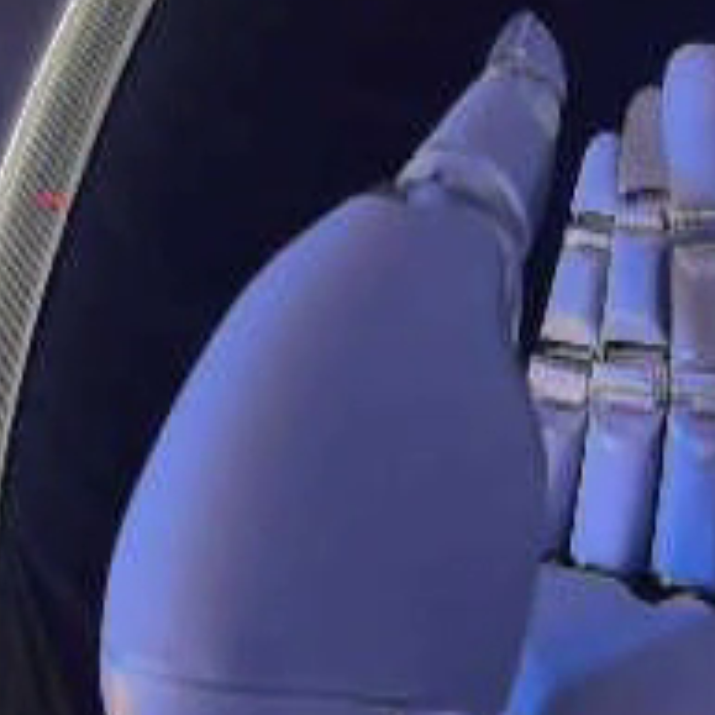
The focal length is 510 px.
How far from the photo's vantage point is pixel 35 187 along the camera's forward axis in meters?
1.39

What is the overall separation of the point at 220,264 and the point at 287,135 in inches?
9.27

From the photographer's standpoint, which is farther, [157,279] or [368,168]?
[157,279]

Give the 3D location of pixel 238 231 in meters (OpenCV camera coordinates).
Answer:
(-0.229, -0.185, 0.942)

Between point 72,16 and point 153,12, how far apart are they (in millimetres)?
263

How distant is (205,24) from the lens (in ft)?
3.81

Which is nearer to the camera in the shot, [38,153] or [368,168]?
[368,168]

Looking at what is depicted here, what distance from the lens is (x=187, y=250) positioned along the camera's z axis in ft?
3.41

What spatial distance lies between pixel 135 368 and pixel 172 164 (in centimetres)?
38.1

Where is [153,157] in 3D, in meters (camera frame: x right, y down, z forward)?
(-0.526, -0.383, 1.194)

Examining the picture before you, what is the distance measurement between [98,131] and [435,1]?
1.20 metres

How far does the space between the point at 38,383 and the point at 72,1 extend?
938 mm

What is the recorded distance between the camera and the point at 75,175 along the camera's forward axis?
1.46 m

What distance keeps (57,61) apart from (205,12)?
0.55 metres

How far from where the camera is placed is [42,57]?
51.68 inches

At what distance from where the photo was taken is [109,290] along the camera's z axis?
123.1cm

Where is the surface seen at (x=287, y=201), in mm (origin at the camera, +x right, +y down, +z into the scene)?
(-128, -216, 873)

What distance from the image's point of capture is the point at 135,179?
123.6 cm

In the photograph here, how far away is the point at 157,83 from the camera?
1.26 metres

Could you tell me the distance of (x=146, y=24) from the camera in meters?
1.39
